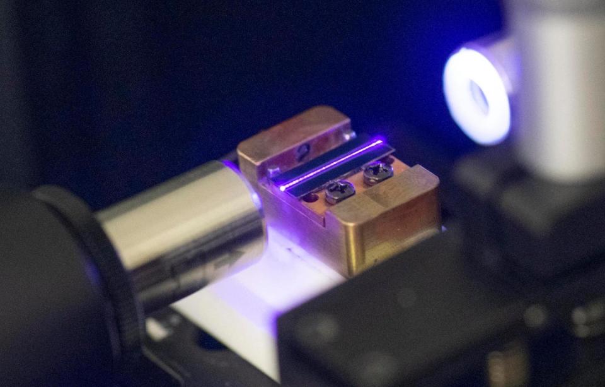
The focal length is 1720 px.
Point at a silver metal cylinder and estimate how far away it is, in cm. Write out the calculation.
Location: (186, 232)
Edge pixels: (122, 260), (259, 202)
Span in pixels = sqrt((259 - 122)^2 + (260 - 202)^2) = 149 px
Actual span: about 2.6 cm
Depth = focal length * actual span / span in pixels = 1720 * 2.6 / 149 = 30.0 cm
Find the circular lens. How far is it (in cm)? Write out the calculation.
Location: (477, 97)
Edge pixels: (459, 50), (495, 144)
Span in pixels = sqrt((495 - 459)^2 + (144 - 50)^2) = 101 px
Actual span: about 1.6 cm
Depth = focal length * actual span / span in pixels = 1720 * 1.6 / 101 = 27.2 cm
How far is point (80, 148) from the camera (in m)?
0.373
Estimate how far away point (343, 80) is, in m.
0.375
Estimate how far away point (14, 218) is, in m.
0.273
